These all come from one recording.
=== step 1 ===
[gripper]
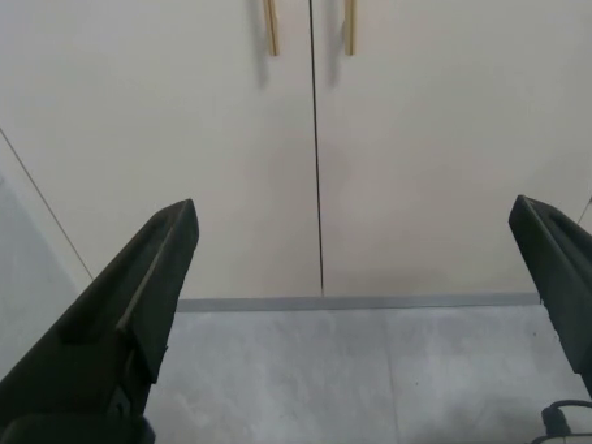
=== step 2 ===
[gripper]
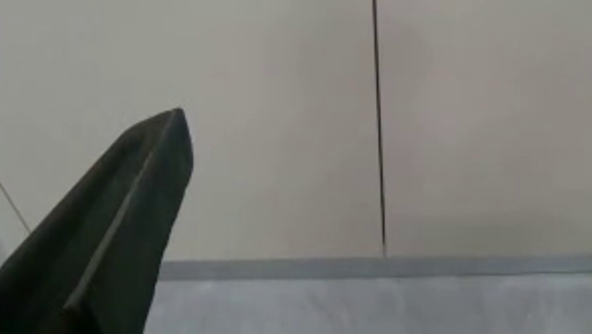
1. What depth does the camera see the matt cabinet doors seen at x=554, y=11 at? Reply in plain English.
From the lens, the matt cabinet doors seen at x=554, y=11 is about 517mm away.
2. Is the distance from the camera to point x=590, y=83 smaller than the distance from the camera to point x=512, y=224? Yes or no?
yes
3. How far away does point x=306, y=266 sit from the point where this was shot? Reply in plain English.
Seen from the camera, point x=306, y=266 lies at a depth of 859mm.
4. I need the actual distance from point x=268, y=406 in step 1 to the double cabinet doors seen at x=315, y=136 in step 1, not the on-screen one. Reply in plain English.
The distance separating point x=268, y=406 in step 1 and the double cabinet doors seen at x=315, y=136 in step 1 is roughly 473mm.
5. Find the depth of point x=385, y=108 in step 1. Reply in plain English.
From where the picture was taken, point x=385, y=108 in step 1 is about 511mm away.
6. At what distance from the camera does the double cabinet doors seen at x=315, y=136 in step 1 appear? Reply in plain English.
From where the picture was taken, the double cabinet doors seen at x=315, y=136 in step 1 is about 545mm away.
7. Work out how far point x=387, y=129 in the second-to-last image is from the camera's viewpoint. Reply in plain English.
Point x=387, y=129 in the second-to-last image is at a depth of 530mm.
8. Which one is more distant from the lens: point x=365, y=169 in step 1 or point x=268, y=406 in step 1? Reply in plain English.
Of point x=365, y=169 in step 1 and point x=268, y=406 in step 1, the one farther from the camera is point x=268, y=406 in step 1.
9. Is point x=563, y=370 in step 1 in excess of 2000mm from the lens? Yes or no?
no
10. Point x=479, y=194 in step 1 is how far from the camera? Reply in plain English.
In camera coordinates, point x=479, y=194 in step 1 has a depth of 595mm.
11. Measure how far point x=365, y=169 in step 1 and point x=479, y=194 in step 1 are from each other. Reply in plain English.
Point x=479, y=194 in step 1 lies at a distance from point x=365, y=169 in step 1 of about 174mm.
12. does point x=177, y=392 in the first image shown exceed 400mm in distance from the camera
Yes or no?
yes
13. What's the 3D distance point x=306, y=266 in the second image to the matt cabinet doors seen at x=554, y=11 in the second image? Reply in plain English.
The matt cabinet doors seen at x=554, y=11 in the second image lies at a distance from point x=306, y=266 in the second image of about 472mm.
